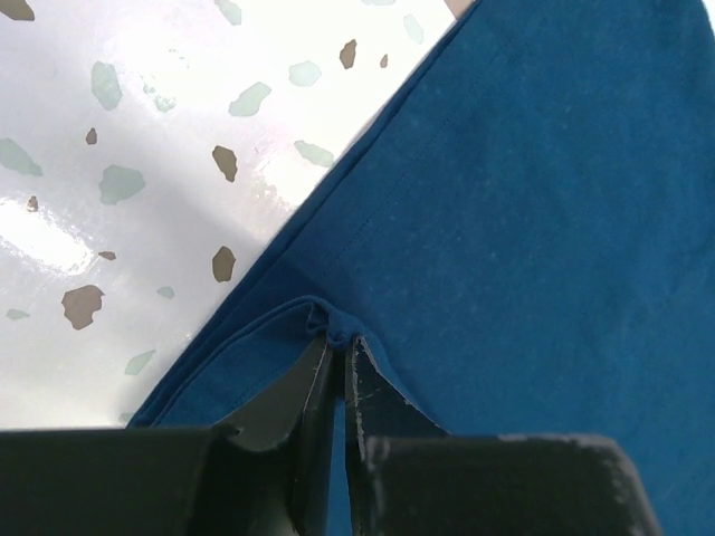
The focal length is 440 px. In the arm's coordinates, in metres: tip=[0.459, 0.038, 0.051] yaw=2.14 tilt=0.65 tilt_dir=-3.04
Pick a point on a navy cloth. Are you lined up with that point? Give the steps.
Navy cloth: at (512, 235)
Where the gripper would land if it went straight down: (319, 312)
Gap right in the image ~ 0.096 m
Gap up in the image ~ 0.025 m
Image right, in the arm's axes = (cos(yaw), sin(yaw)) = (cos(2.14), sin(2.14)) = (-0.539, 0.842)
Image up, in the arm's axes = (-sin(yaw), cos(yaw)) = (-0.842, -0.539)
Move = gap right * image right + gap up * image up = 0.096 * (-0.539, 0.842) + 0.025 * (-0.842, -0.539) = (-0.073, 0.067) m
Goal = tip + move = (0.459, 0.038) + (-0.073, 0.067) = (0.386, 0.105) m
Length of the move = sqrt((-0.073)**2 + 0.067**2) = 0.099 m
Lined up (within 0.02 m)? 0.099 >= 0.02, so no
